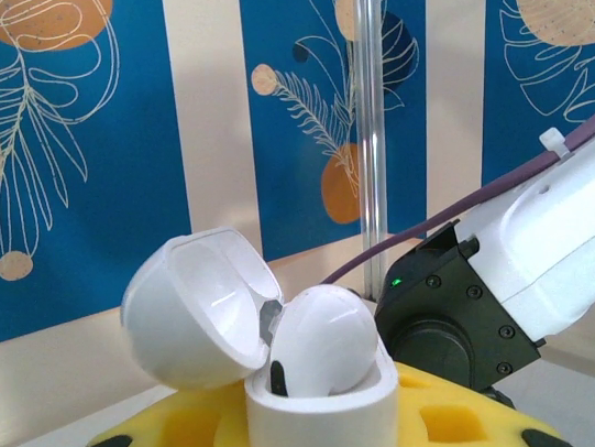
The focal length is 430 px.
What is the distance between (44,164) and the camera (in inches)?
21.31

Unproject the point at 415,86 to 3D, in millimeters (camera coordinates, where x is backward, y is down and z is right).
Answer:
(-795, -255, 219)

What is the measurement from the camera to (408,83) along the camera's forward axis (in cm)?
80.4

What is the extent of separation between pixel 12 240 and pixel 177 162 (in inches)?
9.04

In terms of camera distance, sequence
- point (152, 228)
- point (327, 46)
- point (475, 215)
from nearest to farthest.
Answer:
point (475, 215) → point (152, 228) → point (327, 46)

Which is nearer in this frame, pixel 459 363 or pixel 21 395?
pixel 459 363

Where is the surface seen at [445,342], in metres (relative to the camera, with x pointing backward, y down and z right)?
(-0.175, 0.049, 0.061)

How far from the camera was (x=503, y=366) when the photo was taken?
0.604ft

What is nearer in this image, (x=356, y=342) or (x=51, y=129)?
(x=356, y=342)

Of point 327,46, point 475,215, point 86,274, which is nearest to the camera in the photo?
point 475,215

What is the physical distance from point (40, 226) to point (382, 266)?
2.080 ft

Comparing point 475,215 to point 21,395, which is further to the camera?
point 21,395

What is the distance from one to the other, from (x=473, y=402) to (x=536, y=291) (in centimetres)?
13.0

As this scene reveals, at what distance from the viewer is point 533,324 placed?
17.8 centimetres

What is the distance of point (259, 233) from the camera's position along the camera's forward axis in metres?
0.754

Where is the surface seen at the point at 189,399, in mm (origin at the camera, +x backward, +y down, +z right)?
(-71, 29, -17)

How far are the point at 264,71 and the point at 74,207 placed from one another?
1.188 feet

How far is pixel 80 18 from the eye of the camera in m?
0.545

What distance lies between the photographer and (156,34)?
603 mm

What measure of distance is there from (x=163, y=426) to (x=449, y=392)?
1.80 inches

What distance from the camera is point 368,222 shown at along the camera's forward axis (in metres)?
0.913

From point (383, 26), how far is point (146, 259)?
23.85 inches

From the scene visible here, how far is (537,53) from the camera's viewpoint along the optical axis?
623 mm
